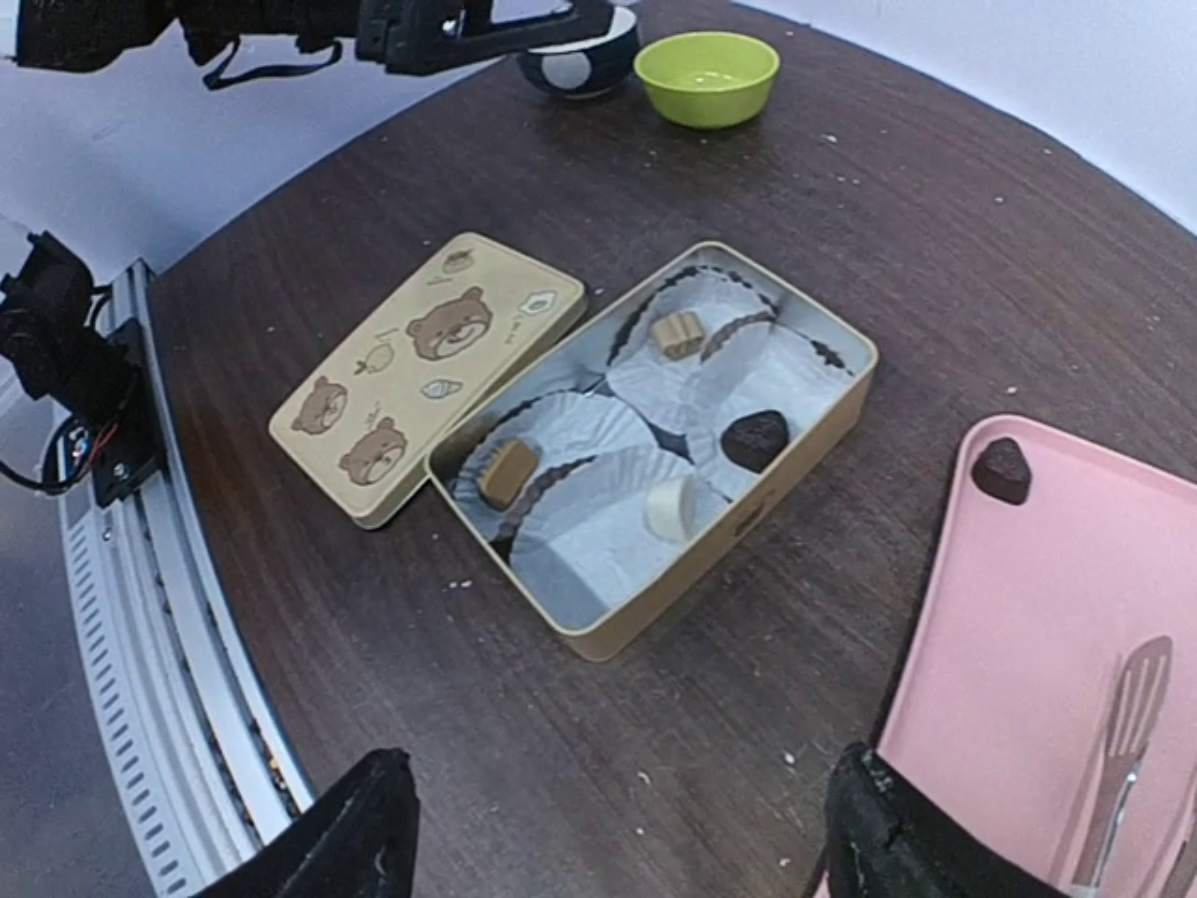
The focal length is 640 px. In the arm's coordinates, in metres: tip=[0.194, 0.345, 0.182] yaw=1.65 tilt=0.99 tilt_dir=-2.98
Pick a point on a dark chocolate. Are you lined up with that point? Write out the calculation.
Dark chocolate: at (754, 440)
Spot straight below the gripper: (676, 798)
Error right in the image ≈ 0.046 m
Error up in the image ≈ 0.156 m
Image right, in the arm's axes = (cos(yaw), sin(yaw)) = (cos(1.65), sin(1.65)) = (-0.079, 0.997)
Image up, in the arm's axes = (-sin(yaw), cos(yaw)) = (-0.997, -0.079)
Move = error right · image right + error up · image up = 0.046 · (-0.079, 0.997) + 0.156 · (-0.997, -0.079) = (-0.159, 0.034) m
Target = tip + move = (0.194, 0.345) + (-0.159, 0.034) = (0.035, 0.379) m
Length of the move = √((-0.159)² + 0.034²) = 0.163 m
Lined up (within 0.02 m)? 0.163 ≥ 0.02, so no
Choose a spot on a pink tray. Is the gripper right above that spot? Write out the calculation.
Pink tray: at (1044, 590)
Spot straight below the gripper: (676, 798)
Error right in the image ≈ 0.182 m
Error up in the image ≈ 0.070 m
Image right, in the arm's axes = (cos(yaw), sin(yaw)) = (cos(1.65), sin(1.65)) = (-0.079, 0.997)
Image up, in the arm's axes = (-sin(yaw), cos(yaw)) = (-0.997, -0.079)
Move = error right · image right + error up · image up = 0.182 · (-0.079, 0.997) + 0.070 · (-0.997, -0.079) = (-0.084, 0.176) m
Target = tip + move = (0.194, 0.345) + (-0.084, 0.176) = (0.110, 0.521) m
Length of the move = √((-0.084)² + 0.176²) = 0.195 m
Lined up (within 0.02 m)? 0.195 ≥ 0.02, so no
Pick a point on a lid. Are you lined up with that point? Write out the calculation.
Lid: at (483, 307)
Spot straight below the gripper: (676, 798)
Error right in the image ≈ -0.099 m
Error up in the image ≈ 0.271 m
Image right, in the arm's axes = (cos(yaw), sin(yaw)) = (cos(1.65), sin(1.65)) = (-0.079, 0.997)
Image up, in the arm's axes = (-sin(yaw), cos(yaw)) = (-0.997, -0.079)
Move = error right · image right + error up · image up = -0.099 · (-0.079, 0.997) + 0.271 · (-0.997, -0.079) = (-0.262, -0.120) m
Target = tip + move = (0.194, 0.345) + (-0.262, -0.120) = (-0.068, 0.225) m
Length of the move = √((-0.262)² + (-0.120)²) = 0.288 m
Lined up (within 0.02 m)? 0.288 ≥ 0.02, so no
